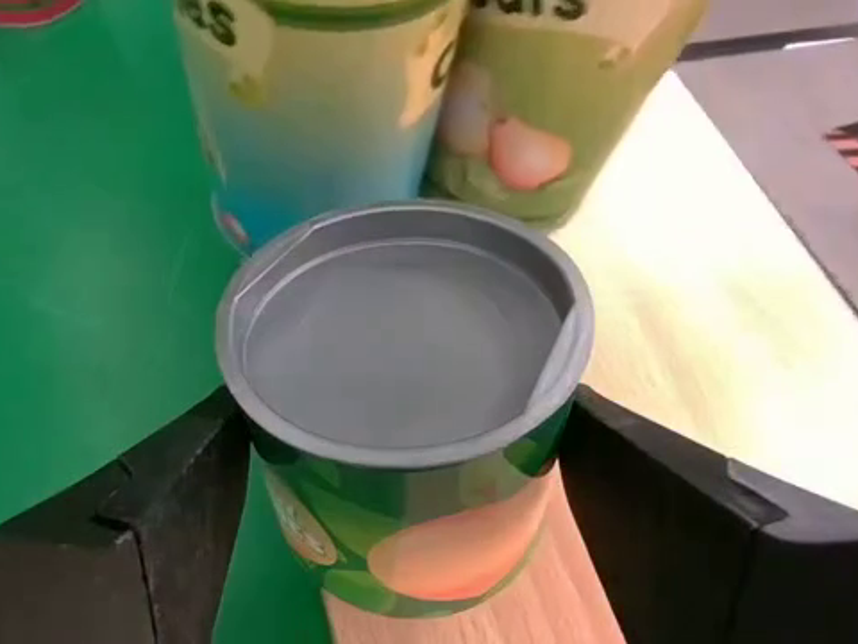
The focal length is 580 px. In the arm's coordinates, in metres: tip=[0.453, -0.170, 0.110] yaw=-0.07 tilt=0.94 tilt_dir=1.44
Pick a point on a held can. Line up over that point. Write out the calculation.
Held can: at (403, 421)
Where the gripper would land: (422, 422)
Gap right in the picture ≈ -0.006 m
Gap up in the picture ≈ -0.004 m
Picture right, in the arm's axes = (cos(yaw), sin(yaw)) = (cos(-0.07), sin(-0.07)) = (0.998, -0.070)
Picture up, in the arm's axes = (-sin(yaw), cos(yaw)) = (0.070, 0.998)
Move = gap right × picture right + gap up × picture up = -0.006 × (0.998, -0.070) + (-0.004) × (0.070, 0.998) = (-0.006, -0.004) m
New position = tip + move = (0.453, -0.170) + (-0.006, -0.004) = (0.447, -0.174) m
Length of the move = √((-0.006)² + (-0.004)²) = 0.007 m
Lined up before the move (within 0.02 m)? 0.007 < 0.02, so yes
